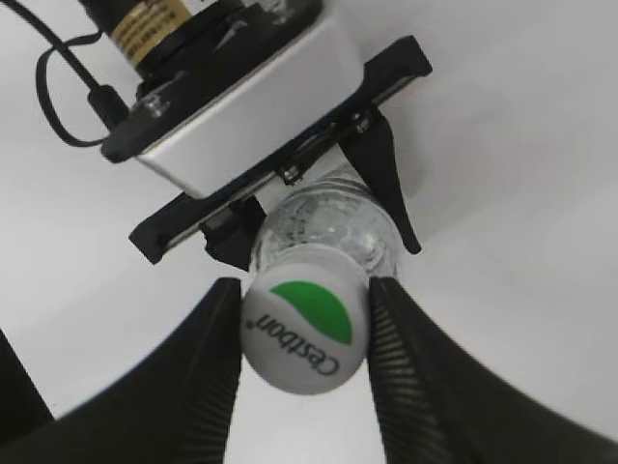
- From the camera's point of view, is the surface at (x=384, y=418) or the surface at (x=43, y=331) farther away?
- The surface at (x=43, y=331).
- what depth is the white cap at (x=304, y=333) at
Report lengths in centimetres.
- About 11.1 cm.
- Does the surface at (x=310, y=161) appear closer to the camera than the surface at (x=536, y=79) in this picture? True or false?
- True.
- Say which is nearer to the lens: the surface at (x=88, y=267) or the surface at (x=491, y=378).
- The surface at (x=491, y=378).
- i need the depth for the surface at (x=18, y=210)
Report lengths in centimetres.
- About 31.1 cm.
